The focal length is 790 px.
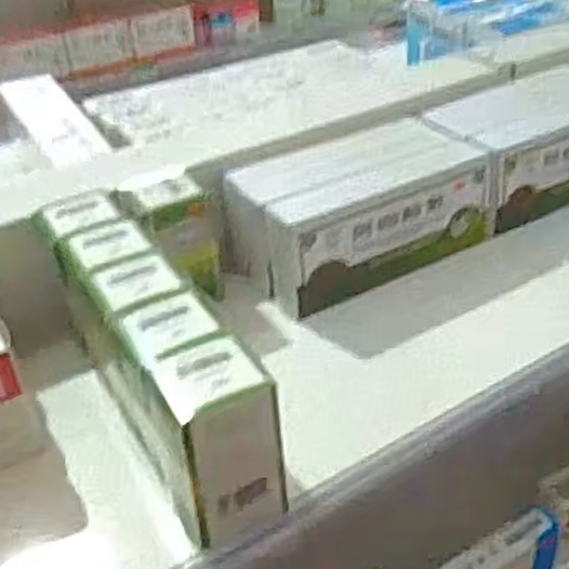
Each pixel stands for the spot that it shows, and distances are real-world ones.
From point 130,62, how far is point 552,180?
1.319 metres

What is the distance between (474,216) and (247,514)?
317 mm

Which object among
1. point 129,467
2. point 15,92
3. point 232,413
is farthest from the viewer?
point 15,92

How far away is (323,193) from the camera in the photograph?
22.26 inches

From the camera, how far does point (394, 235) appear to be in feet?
1.914

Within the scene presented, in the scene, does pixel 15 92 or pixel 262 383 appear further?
pixel 15 92

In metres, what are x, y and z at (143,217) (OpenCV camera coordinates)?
(-0.093, -0.044, 0.540)

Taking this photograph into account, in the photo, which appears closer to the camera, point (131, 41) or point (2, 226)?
point (2, 226)

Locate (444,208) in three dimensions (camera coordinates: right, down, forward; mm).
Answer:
(122, -58, 599)

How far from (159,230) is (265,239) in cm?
7.9

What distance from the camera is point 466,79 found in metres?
0.712

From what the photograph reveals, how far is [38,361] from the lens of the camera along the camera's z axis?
1.800 feet

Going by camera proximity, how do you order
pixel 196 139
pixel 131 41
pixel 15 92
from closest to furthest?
pixel 196 139 → pixel 15 92 → pixel 131 41

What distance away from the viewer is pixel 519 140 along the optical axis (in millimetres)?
616

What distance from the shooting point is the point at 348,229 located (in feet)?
1.840

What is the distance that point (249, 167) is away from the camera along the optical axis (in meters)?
0.622

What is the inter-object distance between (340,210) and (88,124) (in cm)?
25.7

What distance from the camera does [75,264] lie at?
496mm

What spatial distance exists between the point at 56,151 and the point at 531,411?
535 mm

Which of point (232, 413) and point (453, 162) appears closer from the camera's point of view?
point (232, 413)

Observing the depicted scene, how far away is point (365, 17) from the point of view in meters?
2.110

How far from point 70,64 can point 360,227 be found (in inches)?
52.80

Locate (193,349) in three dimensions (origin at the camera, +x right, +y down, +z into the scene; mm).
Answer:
(-46, 33, 407)
